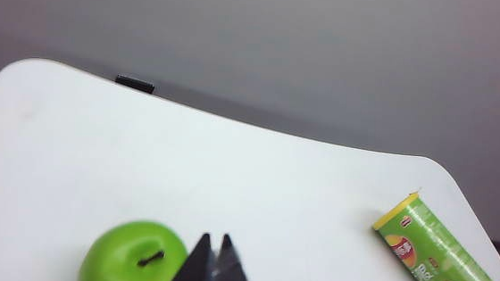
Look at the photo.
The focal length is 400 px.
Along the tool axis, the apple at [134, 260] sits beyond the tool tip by 12.9cm.
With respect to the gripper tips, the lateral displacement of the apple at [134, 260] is 7.7cm to the left.
